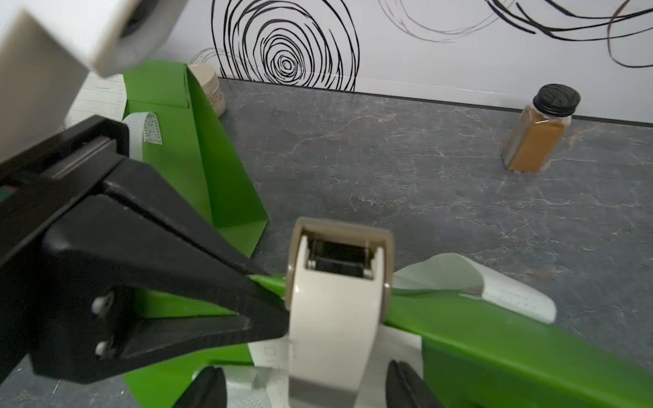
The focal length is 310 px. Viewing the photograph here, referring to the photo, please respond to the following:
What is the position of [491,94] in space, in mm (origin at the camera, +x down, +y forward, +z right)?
(-175, 546, 280)

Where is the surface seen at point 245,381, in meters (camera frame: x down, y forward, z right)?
(0.068, 0.124, -0.034)

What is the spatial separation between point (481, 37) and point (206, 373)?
56.7 cm

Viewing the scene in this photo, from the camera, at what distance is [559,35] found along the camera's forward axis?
46.3 cm

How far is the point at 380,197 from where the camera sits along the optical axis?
1.452 ft

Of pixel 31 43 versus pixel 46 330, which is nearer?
pixel 31 43

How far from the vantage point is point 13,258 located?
0.07 m

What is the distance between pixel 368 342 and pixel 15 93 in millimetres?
108

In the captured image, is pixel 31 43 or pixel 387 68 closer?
pixel 31 43

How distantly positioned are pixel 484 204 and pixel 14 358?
17.99 inches

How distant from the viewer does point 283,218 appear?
432 millimetres

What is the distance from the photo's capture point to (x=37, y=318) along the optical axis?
0.285 feet

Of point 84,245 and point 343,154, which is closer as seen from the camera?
point 84,245

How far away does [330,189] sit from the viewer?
457mm

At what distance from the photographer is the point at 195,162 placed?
0.849 feet

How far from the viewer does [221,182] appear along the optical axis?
1.069 feet

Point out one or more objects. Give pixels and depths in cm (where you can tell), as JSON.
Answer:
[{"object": "lifted bag", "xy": [516, 358]}, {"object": "beige stapler", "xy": [333, 333], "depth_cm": 8.9}]

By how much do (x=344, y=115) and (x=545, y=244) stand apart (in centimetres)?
34.0
